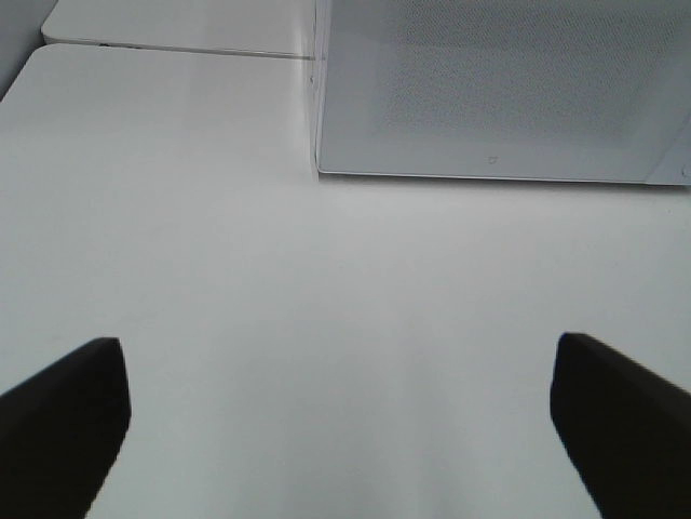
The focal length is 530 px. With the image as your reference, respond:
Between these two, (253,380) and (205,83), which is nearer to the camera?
(253,380)

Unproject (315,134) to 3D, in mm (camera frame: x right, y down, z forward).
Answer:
(-26, -94, 497)

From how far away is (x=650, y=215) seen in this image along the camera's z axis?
0.53 m

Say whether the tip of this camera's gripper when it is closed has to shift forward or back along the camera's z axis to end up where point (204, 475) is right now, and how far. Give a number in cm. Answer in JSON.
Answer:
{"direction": "forward", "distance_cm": 21.9}

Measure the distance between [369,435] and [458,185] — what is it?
27.4cm

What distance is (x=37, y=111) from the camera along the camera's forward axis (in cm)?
57.4

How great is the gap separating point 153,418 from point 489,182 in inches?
14.84

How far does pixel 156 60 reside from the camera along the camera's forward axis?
25.95 inches

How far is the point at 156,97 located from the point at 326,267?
30.7 cm

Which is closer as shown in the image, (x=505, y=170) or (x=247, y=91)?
(x=505, y=170)

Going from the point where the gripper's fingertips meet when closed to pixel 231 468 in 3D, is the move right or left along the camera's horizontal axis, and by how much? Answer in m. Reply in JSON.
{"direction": "left", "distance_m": 0.072}

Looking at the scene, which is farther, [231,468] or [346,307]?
[346,307]

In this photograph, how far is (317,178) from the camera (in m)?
0.53

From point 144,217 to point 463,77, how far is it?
0.30 meters

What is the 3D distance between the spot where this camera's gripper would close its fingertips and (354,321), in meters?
0.31

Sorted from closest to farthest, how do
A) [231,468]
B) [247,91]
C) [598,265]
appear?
[231,468]
[598,265]
[247,91]

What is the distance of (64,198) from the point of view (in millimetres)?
493

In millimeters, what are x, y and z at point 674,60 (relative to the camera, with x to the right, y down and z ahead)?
(270, -143, 439)

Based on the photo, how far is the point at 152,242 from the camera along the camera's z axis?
0.47 metres

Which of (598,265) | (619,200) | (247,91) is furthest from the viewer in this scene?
(247,91)

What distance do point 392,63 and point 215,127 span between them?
233 mm

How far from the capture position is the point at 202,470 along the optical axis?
1.122 ft

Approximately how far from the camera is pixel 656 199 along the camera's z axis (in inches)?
21.43

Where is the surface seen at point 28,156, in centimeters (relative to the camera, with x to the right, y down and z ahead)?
(-30.9, -7.8, 52.8)

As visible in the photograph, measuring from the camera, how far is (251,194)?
514 millimetres

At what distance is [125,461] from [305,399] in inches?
4.73

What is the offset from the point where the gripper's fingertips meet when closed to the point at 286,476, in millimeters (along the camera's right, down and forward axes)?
(-36, 122, 222)
